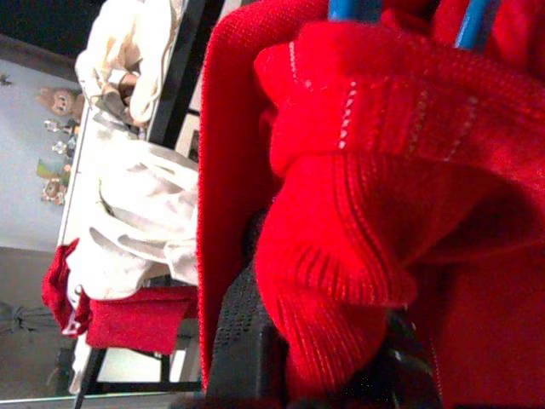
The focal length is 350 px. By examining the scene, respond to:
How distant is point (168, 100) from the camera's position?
1.207 ft

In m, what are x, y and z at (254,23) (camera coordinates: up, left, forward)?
(0.039, 0.004, 0.072)

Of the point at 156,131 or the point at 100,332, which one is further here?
the point at 100,332

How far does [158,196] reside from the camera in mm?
410

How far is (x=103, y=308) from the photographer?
0.572m

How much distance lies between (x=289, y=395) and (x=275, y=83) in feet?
0.180

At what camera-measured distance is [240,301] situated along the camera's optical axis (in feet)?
0.218

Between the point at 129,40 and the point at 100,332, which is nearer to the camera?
the point at 129,40

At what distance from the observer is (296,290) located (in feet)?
0.165

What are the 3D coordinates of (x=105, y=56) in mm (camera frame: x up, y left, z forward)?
(190, 213, 422)

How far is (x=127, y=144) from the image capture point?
1.270 feet

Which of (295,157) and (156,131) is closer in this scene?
(295,157)

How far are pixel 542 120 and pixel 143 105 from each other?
40.2 centimetres

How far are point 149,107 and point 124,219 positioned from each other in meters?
0.132

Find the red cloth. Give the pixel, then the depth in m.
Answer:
(340, 248), 0.049 m

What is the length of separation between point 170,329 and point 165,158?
33.3cm

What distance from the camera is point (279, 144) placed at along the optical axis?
0.059 metres

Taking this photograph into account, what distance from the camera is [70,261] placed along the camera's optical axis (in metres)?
0.589
